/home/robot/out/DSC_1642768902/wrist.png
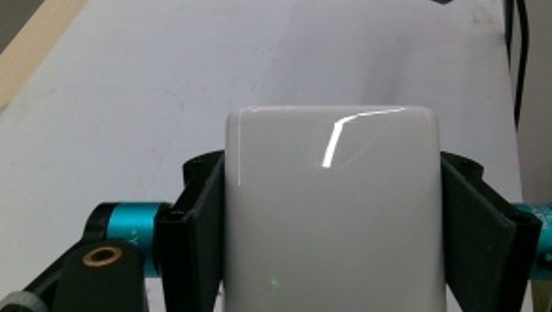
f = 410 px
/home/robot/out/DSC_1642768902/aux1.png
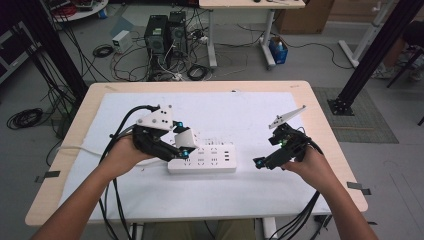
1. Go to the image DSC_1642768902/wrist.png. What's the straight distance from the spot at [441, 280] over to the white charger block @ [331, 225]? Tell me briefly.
I get 26 mm.
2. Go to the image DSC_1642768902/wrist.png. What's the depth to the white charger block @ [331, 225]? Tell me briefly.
Close to 84 mm.
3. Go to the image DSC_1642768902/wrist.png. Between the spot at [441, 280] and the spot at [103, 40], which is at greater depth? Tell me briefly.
I think the spot at [103, 40].
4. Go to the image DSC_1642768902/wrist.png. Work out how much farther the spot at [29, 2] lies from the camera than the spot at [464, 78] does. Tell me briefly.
1473 mm behind.
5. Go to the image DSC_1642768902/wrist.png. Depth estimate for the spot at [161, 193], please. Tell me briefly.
357 mm or so.
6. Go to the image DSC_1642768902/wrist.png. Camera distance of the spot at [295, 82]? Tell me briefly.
The spot at [295, 82] sits about 413 mm away.
